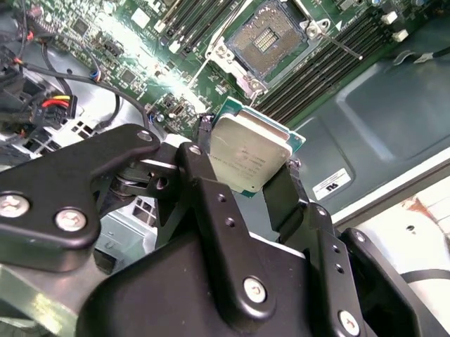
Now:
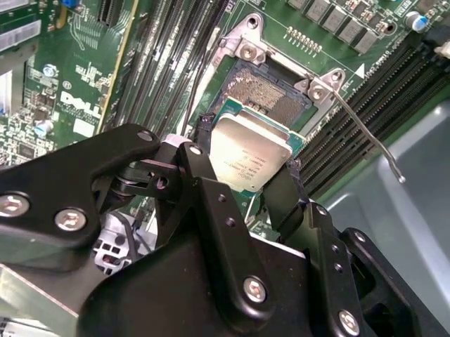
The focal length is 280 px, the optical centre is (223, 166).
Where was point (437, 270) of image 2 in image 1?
[366, 136]
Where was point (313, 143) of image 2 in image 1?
[299, 72]
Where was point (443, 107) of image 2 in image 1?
[378, 64]
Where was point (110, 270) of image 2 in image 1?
hidden
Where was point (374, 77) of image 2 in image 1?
[345, 31]
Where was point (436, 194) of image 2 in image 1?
[369, 105]
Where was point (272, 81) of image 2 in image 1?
[287, 16]
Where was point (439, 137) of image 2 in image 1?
[374, 79]
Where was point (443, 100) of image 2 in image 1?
[379, 60]
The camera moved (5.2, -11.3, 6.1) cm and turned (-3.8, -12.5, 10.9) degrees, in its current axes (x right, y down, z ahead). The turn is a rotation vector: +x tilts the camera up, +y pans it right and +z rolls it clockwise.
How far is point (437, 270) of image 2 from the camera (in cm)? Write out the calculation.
In image 1: (366, 136)
Lens distortion: small
Without the rotation = (366, 136) rotated by (3.8, 12.5, -10.9) degrees = (444, 73)
Disparity in y = 73 − 270 = -197 px
Pixels from centre = 73 − 166 = -93 px
Depth = (focal length × move down − pixels from centre × move ahead) ÷ disparity = (280 × (-11.3) − (-93) × 6.1) ÷ (-197) = (-3164 − (-567.3)) ÷ (-197) = -2596.7 ÷ (-197) = 13.2 cm
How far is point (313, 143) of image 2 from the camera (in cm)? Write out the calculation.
In image 1: (299, 72)
Lens distortion: small
Without the rotation = (299, 72) rotated by (3.8, 12.5, -10.9) degrees = (349, 22)
Disparity in y = 22 − 143 = -121 px
Pixels from centre = 22 − 166 = -144 px
Depth = (focal length × move down − pixels from centre × move ahead) ÷ disparity = (280 × (-11.3) − (-144) × 6.1) ÷ (-121) = (-3164 − (-878.4)) ÷ (-121) = -2285.6 ÷ (-121) = 18.9 cm
